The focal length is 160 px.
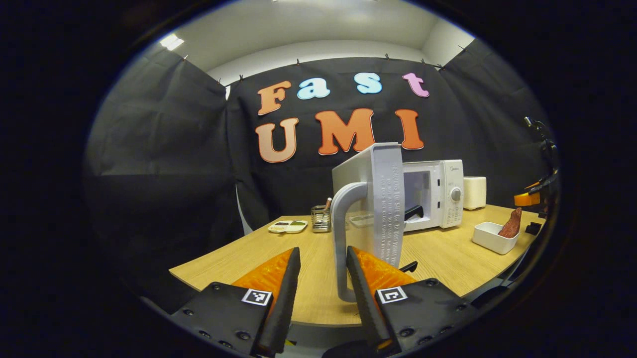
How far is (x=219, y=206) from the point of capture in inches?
33.11

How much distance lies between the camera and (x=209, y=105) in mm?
833

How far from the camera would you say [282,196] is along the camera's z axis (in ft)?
3.36

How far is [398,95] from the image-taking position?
832mm

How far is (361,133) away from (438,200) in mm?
642

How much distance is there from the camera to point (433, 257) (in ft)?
0.82

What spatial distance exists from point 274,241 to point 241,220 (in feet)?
2.18

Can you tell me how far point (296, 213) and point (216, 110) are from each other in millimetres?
1057

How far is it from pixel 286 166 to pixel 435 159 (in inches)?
36.80

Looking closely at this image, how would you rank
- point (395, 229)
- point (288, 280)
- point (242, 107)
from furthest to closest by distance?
point (242, 107) > point (395, 229) > point (288, 280)

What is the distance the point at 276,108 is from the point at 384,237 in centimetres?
111.8

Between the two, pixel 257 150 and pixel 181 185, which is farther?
pixel 257 150

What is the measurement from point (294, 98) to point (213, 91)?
69.3cm

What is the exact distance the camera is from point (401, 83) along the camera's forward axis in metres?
0.83

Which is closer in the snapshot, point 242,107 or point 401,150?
point 401,150

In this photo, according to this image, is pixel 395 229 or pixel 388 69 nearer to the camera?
pixel 395 229

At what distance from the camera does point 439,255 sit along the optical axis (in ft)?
0.82

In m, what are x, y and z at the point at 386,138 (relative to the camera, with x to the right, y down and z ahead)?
(0.410, -0.289, 0.853)

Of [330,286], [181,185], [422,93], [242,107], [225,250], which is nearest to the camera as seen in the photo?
[330,286]

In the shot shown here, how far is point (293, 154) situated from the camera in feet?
3.20

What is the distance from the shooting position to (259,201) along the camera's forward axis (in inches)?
43.25

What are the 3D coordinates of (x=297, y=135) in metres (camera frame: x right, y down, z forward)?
(-0.126, -0.328, 0.961)

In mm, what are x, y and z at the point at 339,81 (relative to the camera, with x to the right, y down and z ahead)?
(151, -802, 918)
